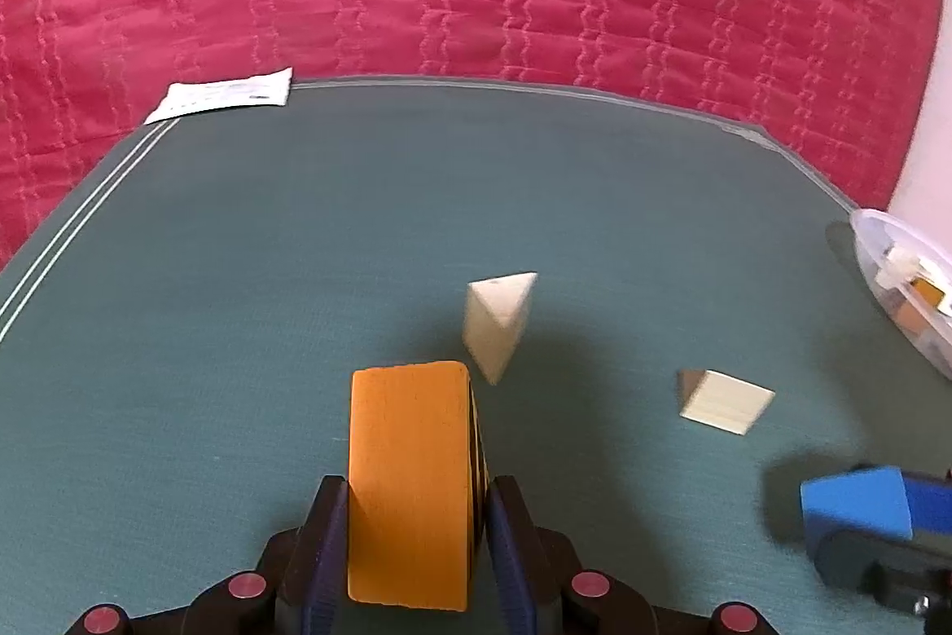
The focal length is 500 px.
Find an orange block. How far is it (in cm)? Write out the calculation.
Location: (418, 475)
Edge pixels: (417, 365), (417, 607)
Size in the image = 607 - 365 = 242 px
Real size: about 5.8 cm
Depth = focal length * real size / size in the image = 500 * 5.8 / 242 = 12.0 cm
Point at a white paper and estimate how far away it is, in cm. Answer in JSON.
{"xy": [268, 89], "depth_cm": 44.8}
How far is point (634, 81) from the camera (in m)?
0.548
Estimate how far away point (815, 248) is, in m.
0.301
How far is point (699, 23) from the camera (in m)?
0.486
